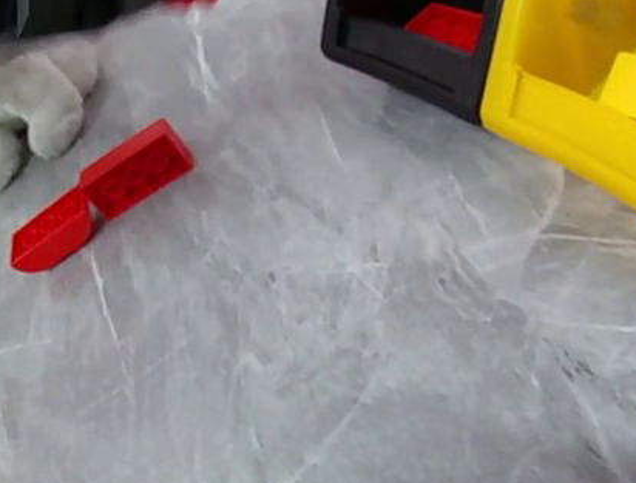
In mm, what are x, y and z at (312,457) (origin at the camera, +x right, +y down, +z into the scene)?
(-2, 81, 236)

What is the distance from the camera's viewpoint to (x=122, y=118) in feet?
1.534

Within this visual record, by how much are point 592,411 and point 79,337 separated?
0.262m

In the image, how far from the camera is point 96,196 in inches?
14.83

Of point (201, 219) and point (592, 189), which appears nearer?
point (592, 189)

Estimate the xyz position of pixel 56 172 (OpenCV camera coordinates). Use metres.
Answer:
(-0.198, -0.056, 0.465)

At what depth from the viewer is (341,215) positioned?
12.08 inches

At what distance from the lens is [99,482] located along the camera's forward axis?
0.890 ft

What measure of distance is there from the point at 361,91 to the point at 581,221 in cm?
15.6

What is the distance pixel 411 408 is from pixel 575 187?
0.116 m

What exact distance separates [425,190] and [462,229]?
31 millimetres

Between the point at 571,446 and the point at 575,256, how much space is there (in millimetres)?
77

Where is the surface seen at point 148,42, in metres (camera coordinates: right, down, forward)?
(-0.146, -0.176, 0.536)

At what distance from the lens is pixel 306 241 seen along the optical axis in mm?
306

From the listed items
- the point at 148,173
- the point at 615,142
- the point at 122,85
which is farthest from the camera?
the point at 122,85

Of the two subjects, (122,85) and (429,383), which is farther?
(122,85)

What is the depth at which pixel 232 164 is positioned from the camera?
0.368 m

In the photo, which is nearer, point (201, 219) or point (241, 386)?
point (241, 386)

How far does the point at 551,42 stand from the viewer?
0.251 meters

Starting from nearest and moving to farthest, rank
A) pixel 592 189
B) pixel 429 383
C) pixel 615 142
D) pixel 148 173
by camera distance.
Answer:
pixel 615 142 → pixel 429 383 → pixel 592 189 → pixel 148 173

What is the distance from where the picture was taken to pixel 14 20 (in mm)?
154

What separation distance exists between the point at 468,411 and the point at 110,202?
0.256 meters

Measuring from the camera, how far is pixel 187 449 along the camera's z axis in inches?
10.33
